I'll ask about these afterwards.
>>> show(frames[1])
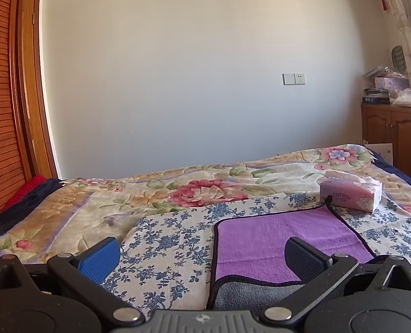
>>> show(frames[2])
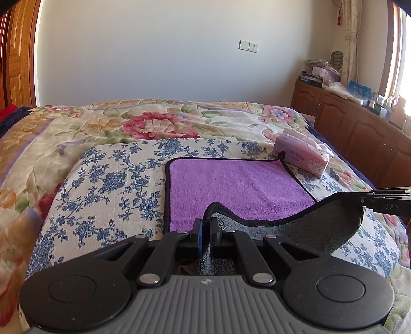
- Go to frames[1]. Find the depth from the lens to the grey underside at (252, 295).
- 0.3 meters
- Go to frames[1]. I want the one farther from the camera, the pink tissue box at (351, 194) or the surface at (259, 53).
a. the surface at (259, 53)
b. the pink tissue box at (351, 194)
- a
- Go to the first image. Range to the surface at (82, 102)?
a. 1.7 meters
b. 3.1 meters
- a
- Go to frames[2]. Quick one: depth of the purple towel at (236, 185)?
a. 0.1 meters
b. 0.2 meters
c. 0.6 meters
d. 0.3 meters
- d
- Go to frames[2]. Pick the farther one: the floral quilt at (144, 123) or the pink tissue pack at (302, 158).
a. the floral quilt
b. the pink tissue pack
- a
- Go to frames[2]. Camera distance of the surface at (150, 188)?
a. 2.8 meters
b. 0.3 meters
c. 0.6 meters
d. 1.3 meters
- b
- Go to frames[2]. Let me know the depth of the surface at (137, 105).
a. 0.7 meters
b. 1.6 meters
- a
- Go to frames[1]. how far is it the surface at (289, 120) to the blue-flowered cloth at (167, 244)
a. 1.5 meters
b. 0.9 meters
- a
